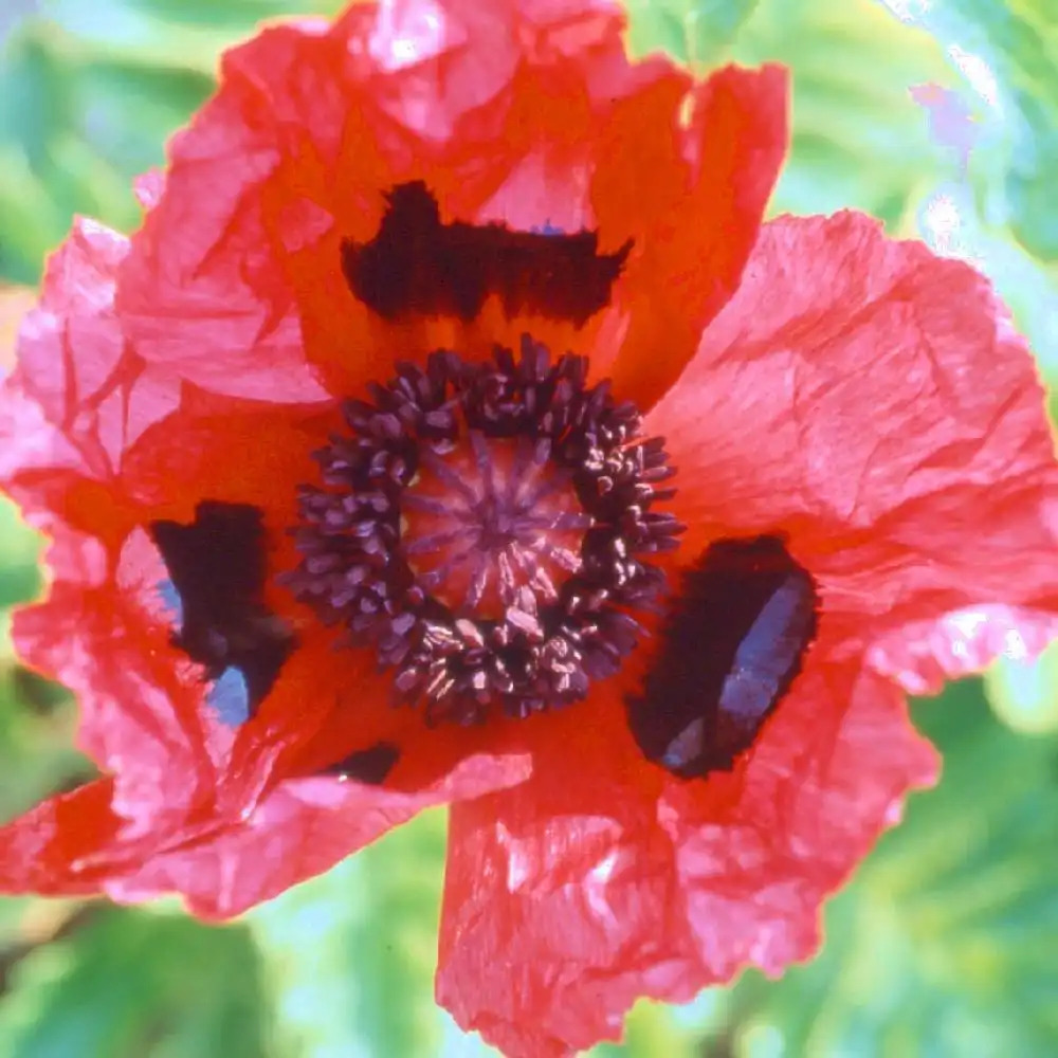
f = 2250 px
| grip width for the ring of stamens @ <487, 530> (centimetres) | 4.4 |
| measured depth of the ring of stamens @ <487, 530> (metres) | 0.265 |
